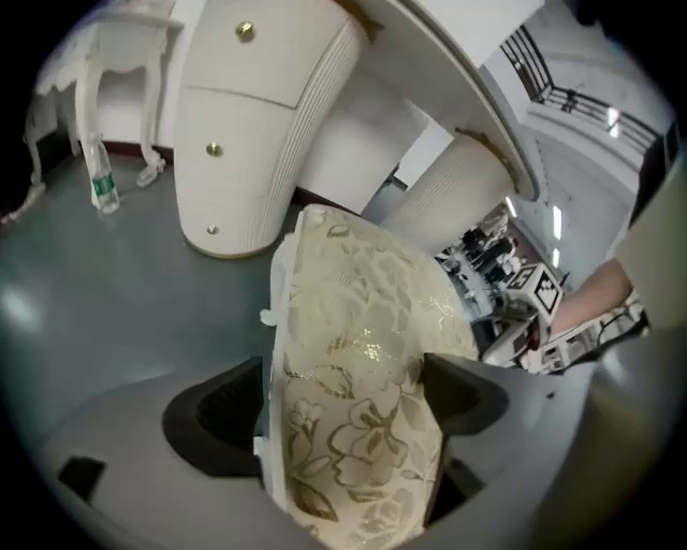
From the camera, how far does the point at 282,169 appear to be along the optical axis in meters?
0.36

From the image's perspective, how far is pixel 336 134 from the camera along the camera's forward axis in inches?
25.01

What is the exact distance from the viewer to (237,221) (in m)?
0.40

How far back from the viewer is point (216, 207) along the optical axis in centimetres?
34.6

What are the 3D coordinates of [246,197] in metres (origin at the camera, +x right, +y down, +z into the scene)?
(-0.261, -0.205, 0.367)

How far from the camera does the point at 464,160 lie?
0.38 meters

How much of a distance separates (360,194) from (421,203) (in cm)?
41.1

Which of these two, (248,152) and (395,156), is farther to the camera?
(395,156)

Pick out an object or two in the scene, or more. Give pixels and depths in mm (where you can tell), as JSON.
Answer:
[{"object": "floral cushion", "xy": [354, 356]}, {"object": "dressing table", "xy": [252, 141], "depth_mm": 258}]

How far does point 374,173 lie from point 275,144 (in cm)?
63.0

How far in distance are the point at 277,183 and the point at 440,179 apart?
1.691 ft

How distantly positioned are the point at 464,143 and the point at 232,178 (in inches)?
26.32

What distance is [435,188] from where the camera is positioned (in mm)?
480

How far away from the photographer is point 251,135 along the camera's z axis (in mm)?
247

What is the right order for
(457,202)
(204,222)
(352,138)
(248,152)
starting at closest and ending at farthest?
(248,152) → (204,222) → (457,202) → (352,138)

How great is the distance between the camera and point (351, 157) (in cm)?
73.0

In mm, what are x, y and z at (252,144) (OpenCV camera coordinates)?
(-198, -280, 264)

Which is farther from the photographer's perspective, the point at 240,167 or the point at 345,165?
the point at 345,165
